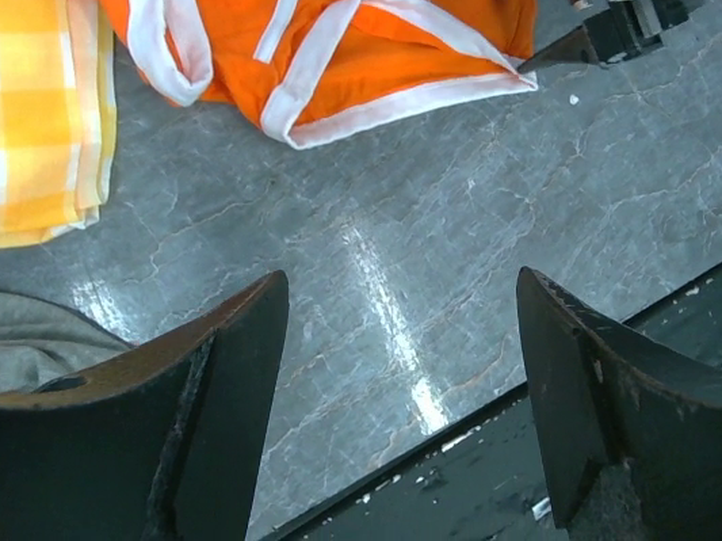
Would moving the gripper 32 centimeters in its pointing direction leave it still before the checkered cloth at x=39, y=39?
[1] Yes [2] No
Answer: [2]
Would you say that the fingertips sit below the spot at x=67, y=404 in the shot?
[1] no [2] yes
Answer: [1]
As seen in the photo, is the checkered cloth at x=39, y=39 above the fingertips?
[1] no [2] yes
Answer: [2]
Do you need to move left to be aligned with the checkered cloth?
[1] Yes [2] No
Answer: [1]
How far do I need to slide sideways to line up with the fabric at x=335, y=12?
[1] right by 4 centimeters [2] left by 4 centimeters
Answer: [2]
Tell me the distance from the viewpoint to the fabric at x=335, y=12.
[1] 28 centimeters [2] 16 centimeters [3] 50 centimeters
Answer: [1]
